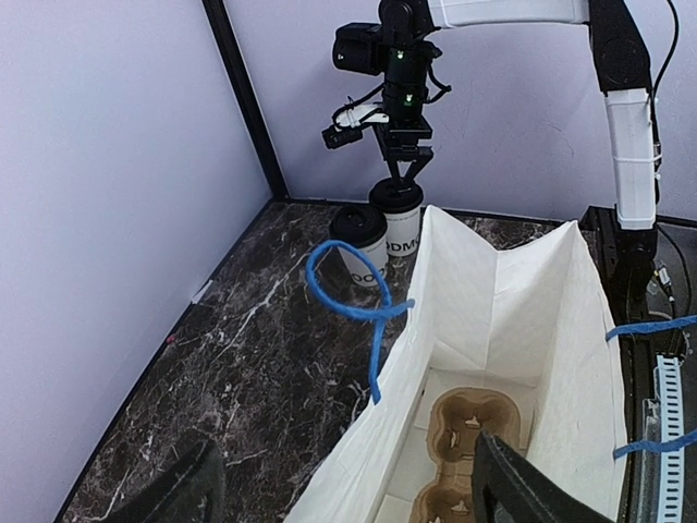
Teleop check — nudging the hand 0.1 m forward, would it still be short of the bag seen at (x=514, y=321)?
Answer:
Yep.
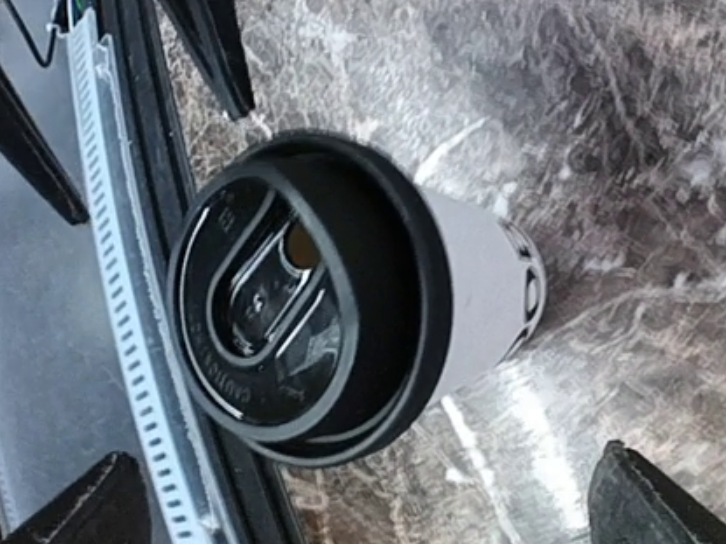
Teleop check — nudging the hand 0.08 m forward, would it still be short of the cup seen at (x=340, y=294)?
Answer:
Nope.
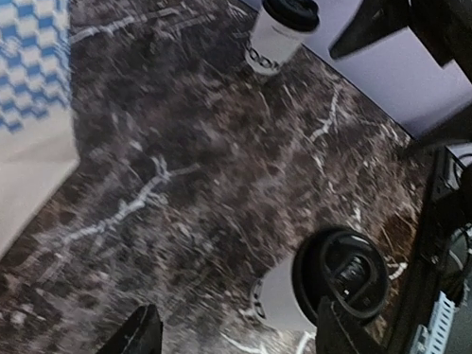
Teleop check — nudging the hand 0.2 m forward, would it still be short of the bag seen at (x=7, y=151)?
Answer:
Nope.
